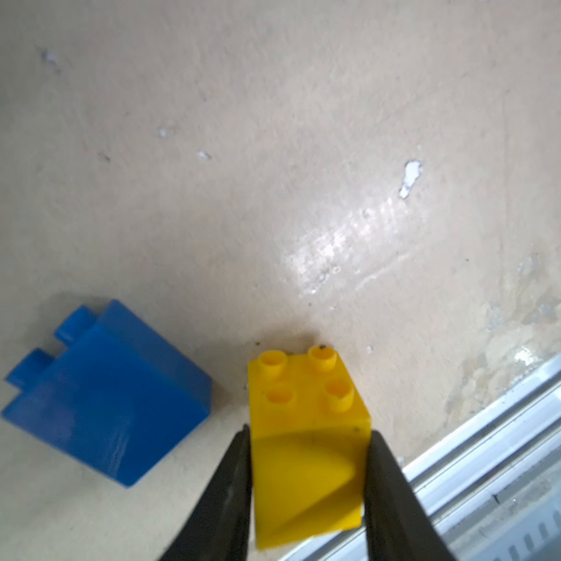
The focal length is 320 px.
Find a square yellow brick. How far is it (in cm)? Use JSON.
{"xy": [310, 419], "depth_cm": 8.3}
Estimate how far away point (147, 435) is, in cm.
8.6
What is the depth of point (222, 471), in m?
0.08
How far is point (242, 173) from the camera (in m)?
0.09
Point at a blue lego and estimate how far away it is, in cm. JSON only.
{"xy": [114, 400], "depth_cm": 8.1}
